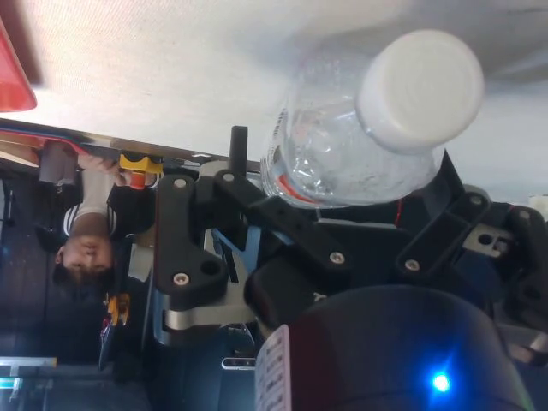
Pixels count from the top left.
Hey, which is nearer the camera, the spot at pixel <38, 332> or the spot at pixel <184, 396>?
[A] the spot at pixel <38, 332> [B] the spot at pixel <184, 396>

B

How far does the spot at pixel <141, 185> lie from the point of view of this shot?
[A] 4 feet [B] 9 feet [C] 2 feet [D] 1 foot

A

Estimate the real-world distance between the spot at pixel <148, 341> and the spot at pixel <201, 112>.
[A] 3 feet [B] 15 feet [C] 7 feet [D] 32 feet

B

